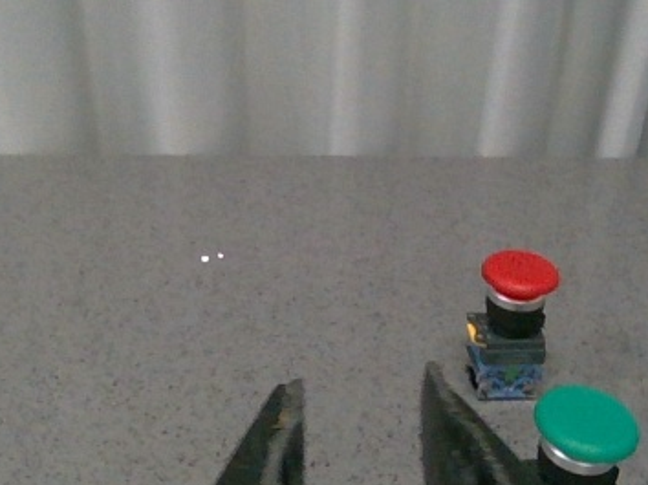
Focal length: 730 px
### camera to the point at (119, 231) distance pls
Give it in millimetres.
I'd estimate 561 millimetres.

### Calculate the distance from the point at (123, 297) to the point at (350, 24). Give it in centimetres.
I'd say 31.7 centimetres.

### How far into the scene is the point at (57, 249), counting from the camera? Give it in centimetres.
Depth: 53.4 centimetres.

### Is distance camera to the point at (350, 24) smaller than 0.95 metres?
Yep

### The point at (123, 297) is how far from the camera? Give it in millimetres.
Roughly 481 millimetres.

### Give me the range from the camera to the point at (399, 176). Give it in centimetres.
66.2 centimetres from the camera.

